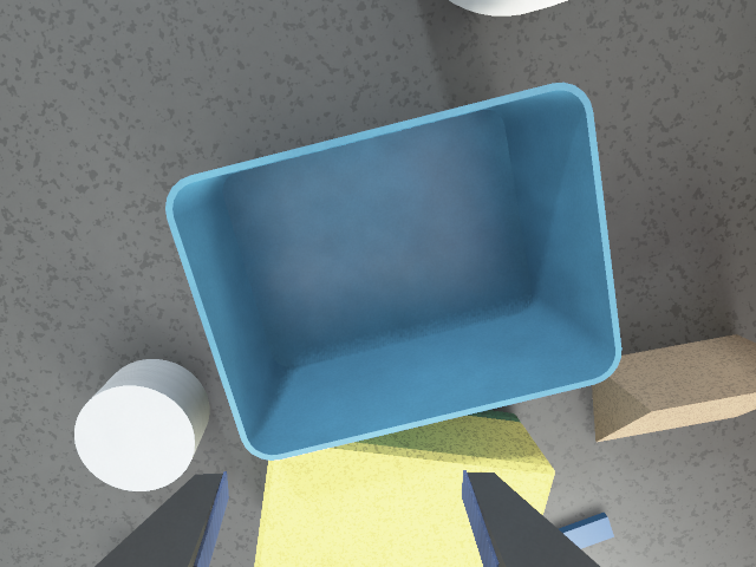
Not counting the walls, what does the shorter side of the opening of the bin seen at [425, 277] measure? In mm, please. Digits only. 76
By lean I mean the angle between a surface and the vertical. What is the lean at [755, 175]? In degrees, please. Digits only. 90
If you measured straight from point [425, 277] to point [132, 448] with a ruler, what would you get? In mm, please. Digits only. 121
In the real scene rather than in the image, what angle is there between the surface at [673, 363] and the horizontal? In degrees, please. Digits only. 90
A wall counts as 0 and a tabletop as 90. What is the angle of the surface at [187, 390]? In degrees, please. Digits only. 0
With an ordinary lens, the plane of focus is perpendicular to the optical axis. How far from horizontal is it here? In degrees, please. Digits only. 15
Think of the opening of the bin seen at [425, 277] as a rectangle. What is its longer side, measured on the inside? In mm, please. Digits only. 102
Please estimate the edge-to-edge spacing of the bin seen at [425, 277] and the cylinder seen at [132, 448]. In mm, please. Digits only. 29
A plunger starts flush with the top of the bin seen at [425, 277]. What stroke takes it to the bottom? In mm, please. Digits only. 60
